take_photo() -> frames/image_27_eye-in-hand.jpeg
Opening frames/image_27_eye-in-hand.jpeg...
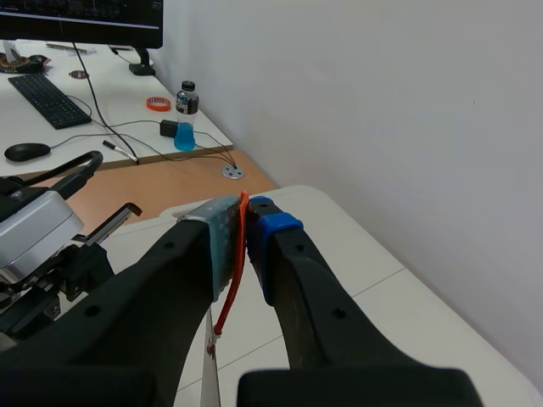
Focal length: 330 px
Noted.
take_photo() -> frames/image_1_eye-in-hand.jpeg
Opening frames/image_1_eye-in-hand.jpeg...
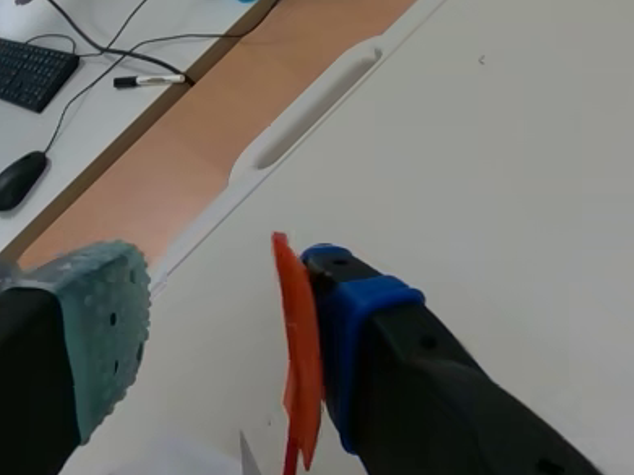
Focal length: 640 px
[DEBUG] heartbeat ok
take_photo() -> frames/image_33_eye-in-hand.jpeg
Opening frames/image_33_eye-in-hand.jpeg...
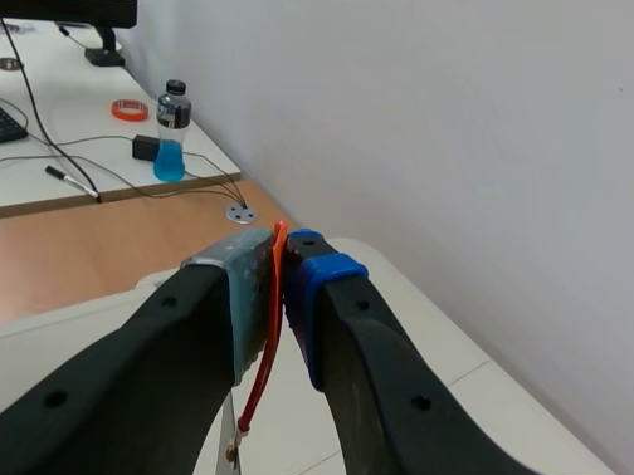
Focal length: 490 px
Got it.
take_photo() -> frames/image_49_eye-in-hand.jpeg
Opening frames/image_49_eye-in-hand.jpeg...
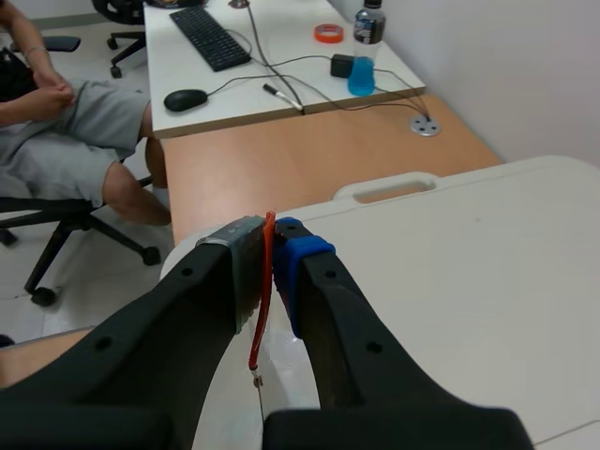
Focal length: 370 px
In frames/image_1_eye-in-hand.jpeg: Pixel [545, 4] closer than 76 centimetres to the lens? Yes
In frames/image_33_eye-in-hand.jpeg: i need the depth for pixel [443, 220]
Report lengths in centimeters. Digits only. 78.7
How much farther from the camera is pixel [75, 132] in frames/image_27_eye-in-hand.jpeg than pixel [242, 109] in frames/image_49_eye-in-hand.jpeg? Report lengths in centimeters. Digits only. 16.4
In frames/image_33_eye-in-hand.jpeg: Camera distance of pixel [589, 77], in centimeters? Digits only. 56.9
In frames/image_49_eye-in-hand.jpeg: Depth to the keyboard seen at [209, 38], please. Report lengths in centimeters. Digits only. 106.6
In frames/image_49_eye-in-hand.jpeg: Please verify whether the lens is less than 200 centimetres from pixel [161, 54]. Yes
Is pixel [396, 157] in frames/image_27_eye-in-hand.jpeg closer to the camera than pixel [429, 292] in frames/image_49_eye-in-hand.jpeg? No
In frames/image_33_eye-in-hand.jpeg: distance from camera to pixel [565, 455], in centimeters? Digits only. 53.2
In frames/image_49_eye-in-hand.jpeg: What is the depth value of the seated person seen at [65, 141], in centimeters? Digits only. 97.6
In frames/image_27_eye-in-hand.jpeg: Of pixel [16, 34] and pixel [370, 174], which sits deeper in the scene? pixel [16, 34]
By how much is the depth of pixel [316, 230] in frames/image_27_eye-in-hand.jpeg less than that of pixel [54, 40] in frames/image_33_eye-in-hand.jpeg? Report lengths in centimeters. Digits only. 91.9
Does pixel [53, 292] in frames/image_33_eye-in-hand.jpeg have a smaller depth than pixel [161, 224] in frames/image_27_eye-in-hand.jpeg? No
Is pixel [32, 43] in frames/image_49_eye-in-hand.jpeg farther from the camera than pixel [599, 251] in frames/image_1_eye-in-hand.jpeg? Yes
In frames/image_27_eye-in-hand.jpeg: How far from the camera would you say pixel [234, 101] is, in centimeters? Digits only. 115.1
